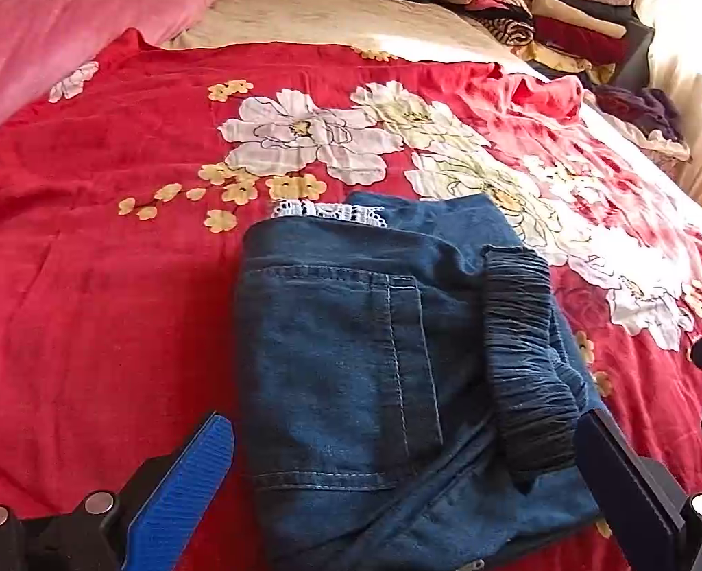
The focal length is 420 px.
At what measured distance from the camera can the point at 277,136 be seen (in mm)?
354

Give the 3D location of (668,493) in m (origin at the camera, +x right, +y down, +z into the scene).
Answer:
(0.062, 0.041, 0.059)

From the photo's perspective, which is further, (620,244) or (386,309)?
(620,244)

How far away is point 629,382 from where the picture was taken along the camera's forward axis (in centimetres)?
22.5

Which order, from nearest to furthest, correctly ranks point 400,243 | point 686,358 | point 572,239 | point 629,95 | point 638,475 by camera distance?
point 638,475, point 400,243, point 686,358, point 572,239, point 629,95

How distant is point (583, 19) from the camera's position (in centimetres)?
138.0

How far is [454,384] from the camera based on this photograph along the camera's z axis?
6.50 inches

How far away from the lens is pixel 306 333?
0.577ft

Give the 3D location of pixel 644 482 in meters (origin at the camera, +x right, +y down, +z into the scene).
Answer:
(0.059, 0.040, 0.064)

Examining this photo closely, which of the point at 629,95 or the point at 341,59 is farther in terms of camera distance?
the point at 629,95

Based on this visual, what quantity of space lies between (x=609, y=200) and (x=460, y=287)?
31.8 cm

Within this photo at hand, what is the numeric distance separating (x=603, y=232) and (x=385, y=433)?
1.048 ft

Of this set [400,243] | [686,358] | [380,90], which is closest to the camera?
[400,243]

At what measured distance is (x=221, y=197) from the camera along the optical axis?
0.949 ft

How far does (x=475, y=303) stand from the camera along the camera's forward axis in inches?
7.51

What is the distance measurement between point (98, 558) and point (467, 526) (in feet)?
0.374

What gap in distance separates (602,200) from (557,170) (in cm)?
6.8

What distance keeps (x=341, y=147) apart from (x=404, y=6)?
1323 millimetres

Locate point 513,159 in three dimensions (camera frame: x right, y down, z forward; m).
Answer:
(0.180, -0.144, 0.438)

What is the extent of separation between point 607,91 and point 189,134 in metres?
1.711

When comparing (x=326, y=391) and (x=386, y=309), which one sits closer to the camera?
(x=326, y=391)

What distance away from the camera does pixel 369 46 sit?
0.737 m

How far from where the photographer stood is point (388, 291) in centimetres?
19.1
